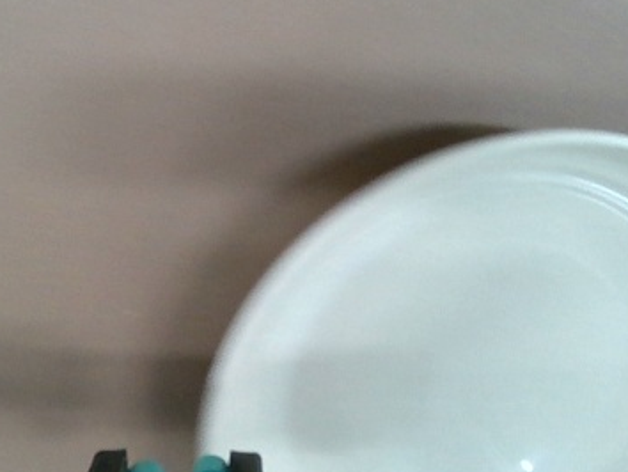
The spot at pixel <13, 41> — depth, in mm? 179 millimetres
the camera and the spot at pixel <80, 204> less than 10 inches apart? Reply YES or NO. YES
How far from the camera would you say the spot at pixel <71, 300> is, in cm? 20.7 centimetres
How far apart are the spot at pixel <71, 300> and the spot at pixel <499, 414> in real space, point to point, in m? 0.151 metres
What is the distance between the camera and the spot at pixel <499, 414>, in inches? 9.7 inches
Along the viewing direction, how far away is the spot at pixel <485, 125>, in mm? 216 millimetres
